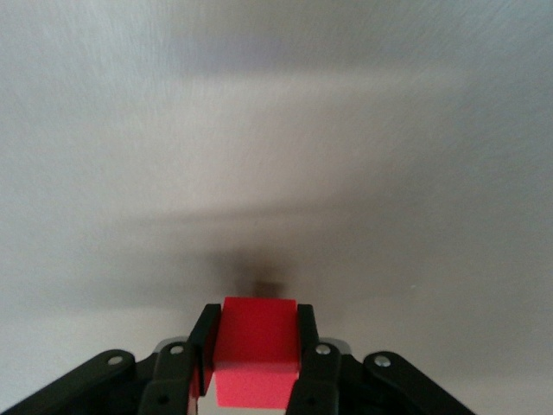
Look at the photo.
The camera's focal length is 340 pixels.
**distance from camera to the point at (495, 389)? Use centimetres.**
19.2 cm

**distance from camera to the bright red cube at (257, 361)? Use centimetres.**
12.3 cm

**distance from camera to the point at (538, 240)? Use centimetres.**
14.7 cm

